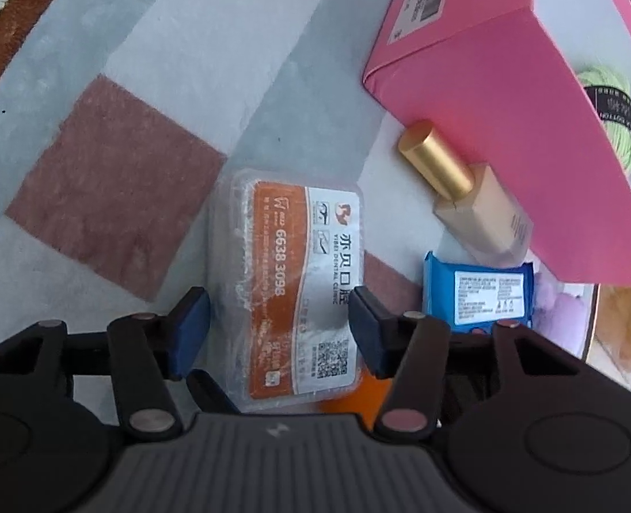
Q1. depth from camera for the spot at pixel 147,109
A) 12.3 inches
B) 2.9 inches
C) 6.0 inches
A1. C) 6.0 inches

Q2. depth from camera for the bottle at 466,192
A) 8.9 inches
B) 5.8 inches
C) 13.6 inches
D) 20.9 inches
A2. A) 8.9 inches

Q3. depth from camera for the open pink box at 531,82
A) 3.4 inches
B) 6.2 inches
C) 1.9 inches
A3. B) 6.2 inches

